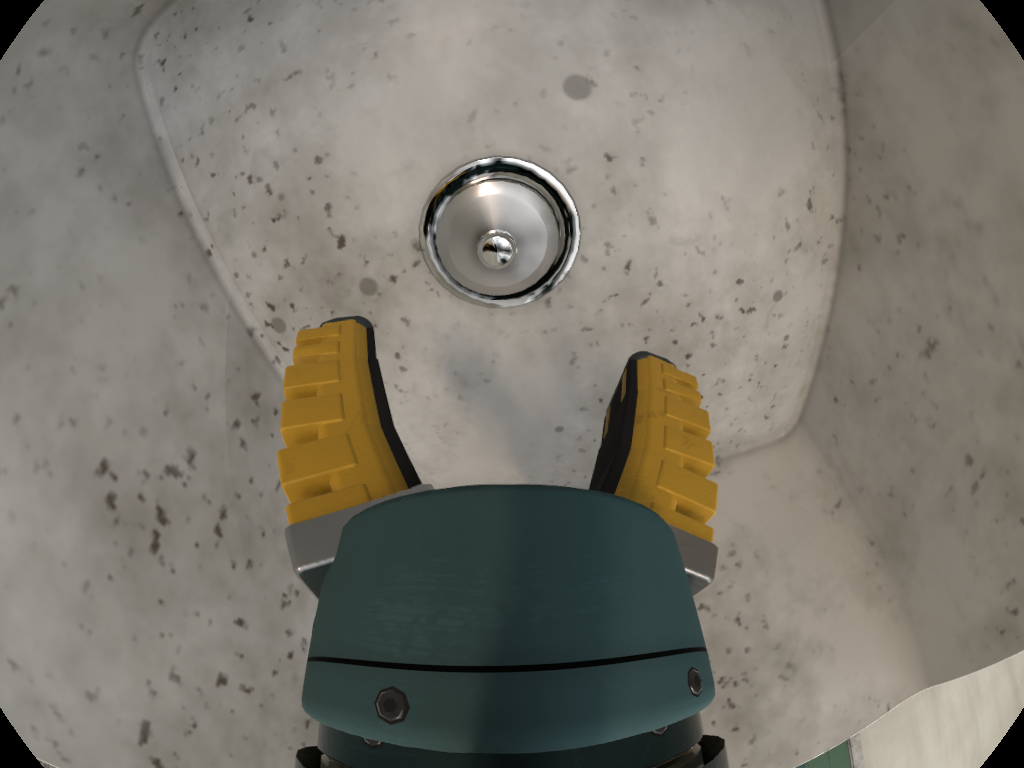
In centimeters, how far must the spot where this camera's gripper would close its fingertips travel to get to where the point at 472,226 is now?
10.5

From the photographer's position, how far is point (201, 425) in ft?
0.535

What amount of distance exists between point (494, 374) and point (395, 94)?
7.36 inches

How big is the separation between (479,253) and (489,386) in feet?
0.356

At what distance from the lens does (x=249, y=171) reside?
0.495 ft

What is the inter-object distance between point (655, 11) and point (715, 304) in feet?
0.623

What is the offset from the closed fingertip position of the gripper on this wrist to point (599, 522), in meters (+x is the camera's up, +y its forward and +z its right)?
(-0.018, -0.075, 0.015)

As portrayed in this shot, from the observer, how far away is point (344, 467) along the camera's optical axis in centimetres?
6.2

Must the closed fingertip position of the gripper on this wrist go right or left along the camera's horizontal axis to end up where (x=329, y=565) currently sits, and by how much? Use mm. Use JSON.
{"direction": "left", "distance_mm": 24}

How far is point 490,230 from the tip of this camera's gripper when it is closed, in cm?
10.3

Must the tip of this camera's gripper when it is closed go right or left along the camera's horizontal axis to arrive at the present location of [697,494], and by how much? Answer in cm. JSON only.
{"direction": "right", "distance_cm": 4.5}

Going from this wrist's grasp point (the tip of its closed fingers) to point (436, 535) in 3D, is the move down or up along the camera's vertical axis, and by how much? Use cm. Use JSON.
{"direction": "down", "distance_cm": 1.8}

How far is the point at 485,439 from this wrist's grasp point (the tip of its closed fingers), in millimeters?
181

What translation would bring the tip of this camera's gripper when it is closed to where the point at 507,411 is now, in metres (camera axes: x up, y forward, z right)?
(-0.021, 0.156, 0.000)

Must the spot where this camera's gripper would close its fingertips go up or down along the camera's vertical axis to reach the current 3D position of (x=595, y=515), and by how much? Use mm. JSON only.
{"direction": "down", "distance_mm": 17}

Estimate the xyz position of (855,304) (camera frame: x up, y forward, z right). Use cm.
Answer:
(6.0, 18.3, 25.7)

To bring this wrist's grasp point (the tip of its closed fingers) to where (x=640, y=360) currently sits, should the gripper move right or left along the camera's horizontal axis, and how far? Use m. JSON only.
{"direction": "right", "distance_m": 0.046}

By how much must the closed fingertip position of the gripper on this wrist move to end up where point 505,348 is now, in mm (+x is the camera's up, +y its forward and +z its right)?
(23, 121, 0)

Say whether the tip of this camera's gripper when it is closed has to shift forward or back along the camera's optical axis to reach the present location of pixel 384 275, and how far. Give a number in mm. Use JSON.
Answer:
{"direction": "forward", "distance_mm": 85}

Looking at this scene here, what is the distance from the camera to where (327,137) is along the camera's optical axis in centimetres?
14.8
